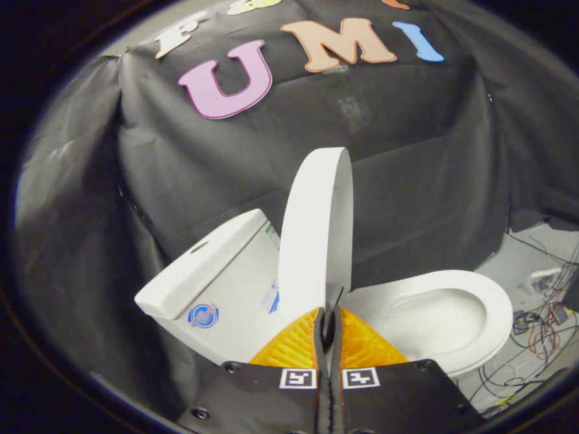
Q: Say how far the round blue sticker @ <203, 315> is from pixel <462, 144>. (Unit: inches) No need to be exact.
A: Looks like 39 inches.
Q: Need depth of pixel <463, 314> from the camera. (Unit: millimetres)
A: I'd estimate 275 millimetres.
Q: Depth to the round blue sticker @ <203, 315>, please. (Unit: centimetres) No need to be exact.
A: Roughly 24 centimetres.
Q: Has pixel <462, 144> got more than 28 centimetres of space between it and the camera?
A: yes
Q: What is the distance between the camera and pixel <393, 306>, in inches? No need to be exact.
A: The camera is 15 inches from pixel <393, 306>.
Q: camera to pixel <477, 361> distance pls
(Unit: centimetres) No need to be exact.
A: Approximately 15 centimetres.
